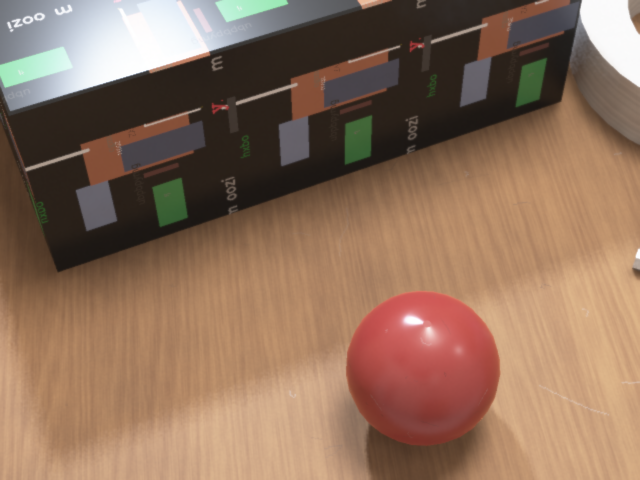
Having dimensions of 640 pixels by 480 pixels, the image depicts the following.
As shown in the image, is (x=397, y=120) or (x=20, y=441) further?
(x=397, y=120)

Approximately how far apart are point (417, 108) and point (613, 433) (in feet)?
0.41

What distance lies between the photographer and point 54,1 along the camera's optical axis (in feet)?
1.14

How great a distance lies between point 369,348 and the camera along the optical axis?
0.31 meters

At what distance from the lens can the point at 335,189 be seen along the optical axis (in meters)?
0.39

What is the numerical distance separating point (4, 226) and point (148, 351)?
0.07 metres

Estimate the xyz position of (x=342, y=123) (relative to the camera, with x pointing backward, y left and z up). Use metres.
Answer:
(-0.377, -0.007, 0.038)

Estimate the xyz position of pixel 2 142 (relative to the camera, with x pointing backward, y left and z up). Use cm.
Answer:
(-41.0, 11.2, 3.4)

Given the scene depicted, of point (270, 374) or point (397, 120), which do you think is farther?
point (397, 120)

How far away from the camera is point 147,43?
0.33 m

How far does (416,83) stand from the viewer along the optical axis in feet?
1.24

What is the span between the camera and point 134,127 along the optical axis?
340mm

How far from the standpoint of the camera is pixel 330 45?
0.35 metres

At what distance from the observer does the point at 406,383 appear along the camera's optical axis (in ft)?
0.99

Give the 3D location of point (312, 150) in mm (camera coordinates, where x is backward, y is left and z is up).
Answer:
(-380, 2, 29)

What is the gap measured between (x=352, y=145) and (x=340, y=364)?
78mm

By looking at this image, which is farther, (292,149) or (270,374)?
(292,149)

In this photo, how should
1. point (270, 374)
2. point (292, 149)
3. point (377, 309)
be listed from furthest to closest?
point (292, 149)
point (270, 374)
point (377, 309)

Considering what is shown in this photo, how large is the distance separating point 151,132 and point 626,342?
15.7cm

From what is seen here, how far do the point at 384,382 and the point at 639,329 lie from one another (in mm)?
96

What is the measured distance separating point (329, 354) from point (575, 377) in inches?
2.91

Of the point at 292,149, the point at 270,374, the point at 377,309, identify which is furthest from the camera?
the point at 292,149

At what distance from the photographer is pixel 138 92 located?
330 millimetres
